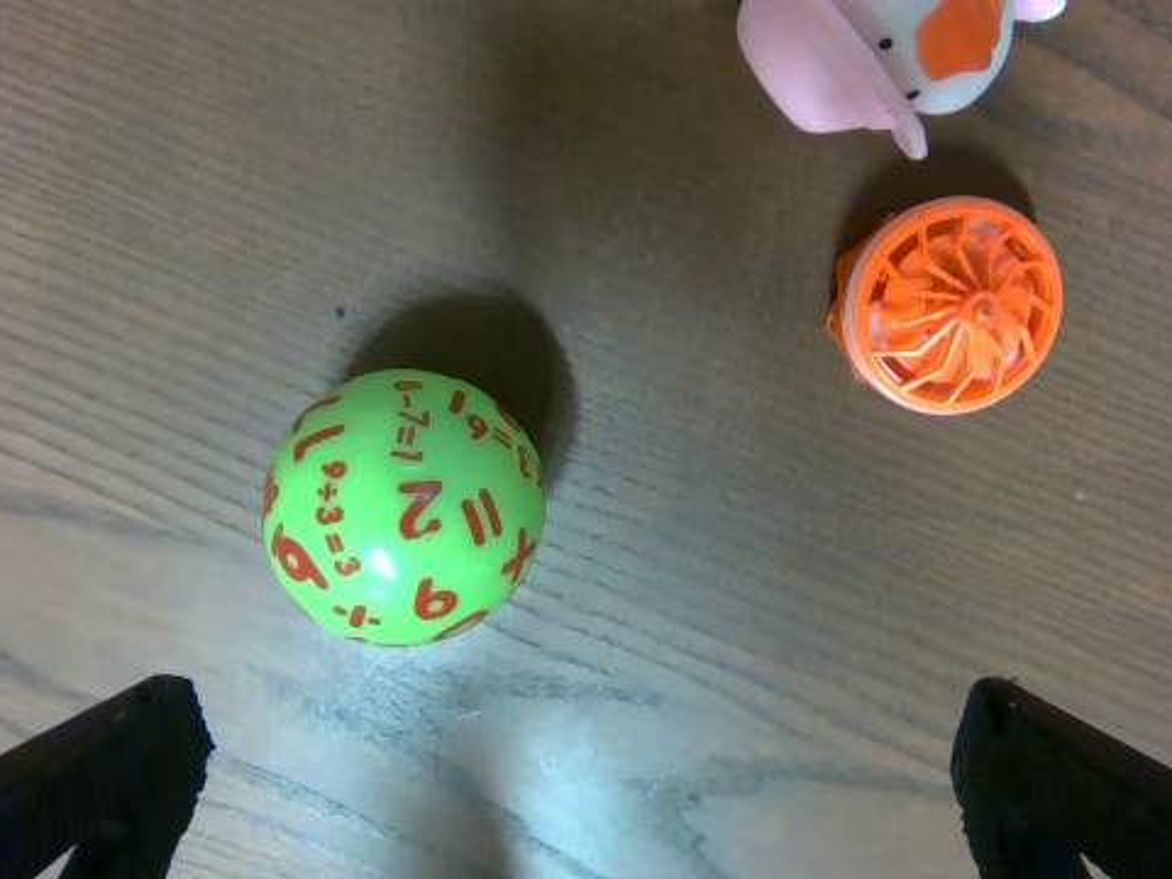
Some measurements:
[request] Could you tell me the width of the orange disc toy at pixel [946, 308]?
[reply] 52 millimeters
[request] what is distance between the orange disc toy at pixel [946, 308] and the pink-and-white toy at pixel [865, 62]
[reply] 60 millimeters
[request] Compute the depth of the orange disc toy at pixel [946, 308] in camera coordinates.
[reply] 186 millimeters
